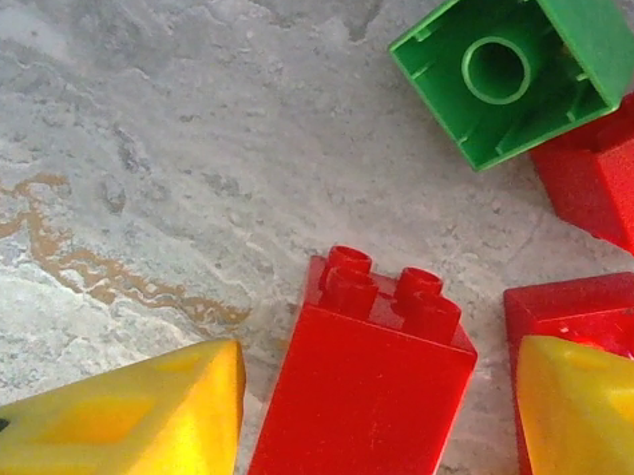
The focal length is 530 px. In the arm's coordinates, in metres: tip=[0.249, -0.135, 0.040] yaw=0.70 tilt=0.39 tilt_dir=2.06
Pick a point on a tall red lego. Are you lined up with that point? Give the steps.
Tall red lego: at (373, 386)
Going straight down, the gripper lands at: (379, 368)
Offset right in the image ≈ 0.000 m
Offset up in the image ≈ -0.004 m
Image right, in the arm's axes = (cos(yaw), sin(yaw)) = (cos(0.70), sin(0.70)) = (0.765, 0.644)
Image up, in the arm's axes = (-sin(yaw), cos(yaw)) = (-0.644, 0.765)
Move = offset right × image right + offset up × image up = 0.000 × (0.765, 0.644) + (-0.004) × (-0.644, 0.765) = (0.003, -0.003) m
New position = tip + move = (0.249, -0.135) + (0.003, -0.003) = (0.252, -0.138) m
Length of the move = √(0.003² + (-0.003)²) = 0.004 m
Lined up (within 0.02 m)? 0.004 < 0.02, so yes
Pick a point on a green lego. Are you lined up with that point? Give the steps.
Green lego: at (519, 48)
Going straight down, the gripper lands at: (379, 368)
Offset right in the image ≈ 0.025 m
Offset up in the image ≈ 0.056 m
Image right, in the arm's axes = (cos(yaw), sin(yaw)) = (cos(0.70), sin(0.70)) = (0.765, 0.644)
Image up, in the arm's axes = (-sin(yaw), cos(yaw)) = (-0.644, 0.765)
Move = offset right × image right + offset up × image up = 0.025 × (0.765, 0.644) + 0.056 × (-0.644, 0.765) = (-0.017, 0.059) m
New position = tip + move = (0.249, -0.135) + (-0.017, 0.059) = (0.232, -0.076) m
Length of the move = √((-0.017)² + 0.059²) = 0.061 m
Lined up (within 0.02 m)? 0.061 ≥ 0.02, so no
